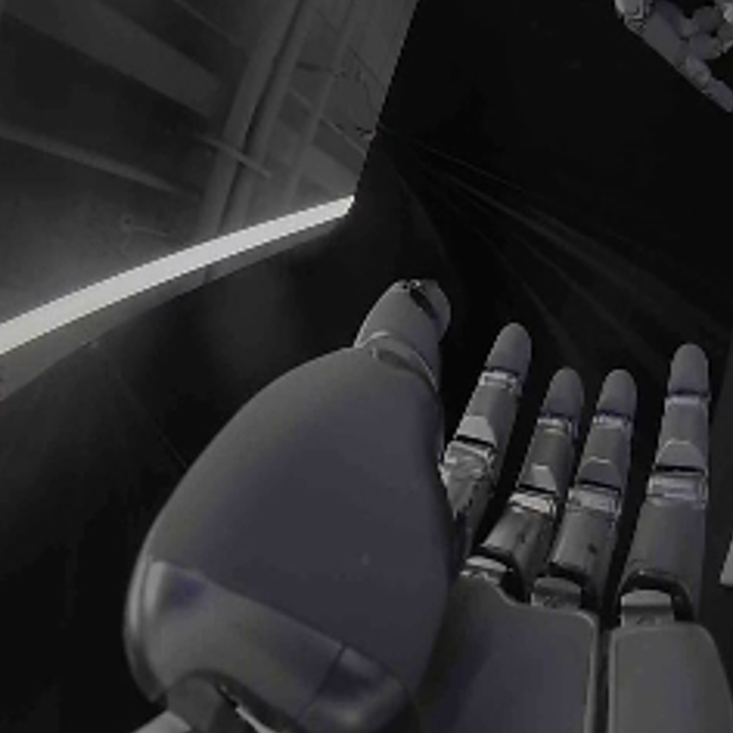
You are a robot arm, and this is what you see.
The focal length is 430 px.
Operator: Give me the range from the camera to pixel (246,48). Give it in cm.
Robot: It's 207.2 cm away.
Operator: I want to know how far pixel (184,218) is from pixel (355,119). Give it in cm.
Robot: It's about 141.5 cm.
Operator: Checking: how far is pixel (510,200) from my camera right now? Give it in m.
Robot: It's about 1.188 m away.
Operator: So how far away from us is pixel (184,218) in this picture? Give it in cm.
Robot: 224.9 cm from the camera.
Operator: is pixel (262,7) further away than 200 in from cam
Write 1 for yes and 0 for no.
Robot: 0
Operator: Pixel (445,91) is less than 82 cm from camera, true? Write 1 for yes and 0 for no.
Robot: 0
